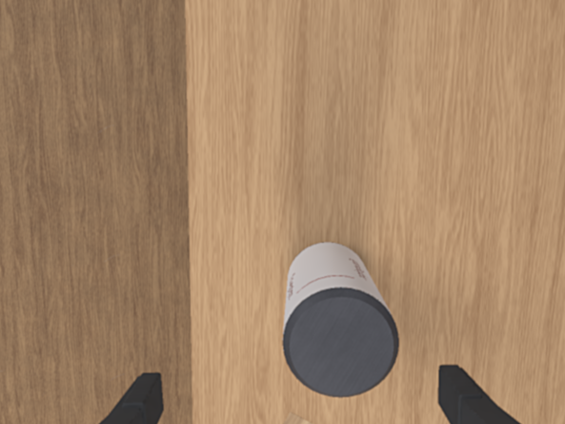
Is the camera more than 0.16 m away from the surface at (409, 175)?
Yes.
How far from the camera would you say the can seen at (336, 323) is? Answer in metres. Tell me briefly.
The can seen at (336, 323) has a depth from the camera of 0.24 m.
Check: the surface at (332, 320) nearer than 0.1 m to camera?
No.
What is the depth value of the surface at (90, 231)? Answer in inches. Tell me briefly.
In camera coordinates, the surface at (90, 231) has a depth of 41 in.
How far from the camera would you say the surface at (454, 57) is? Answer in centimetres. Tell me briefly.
From the lens, the surface at (454, 57) is about 33 cm away.
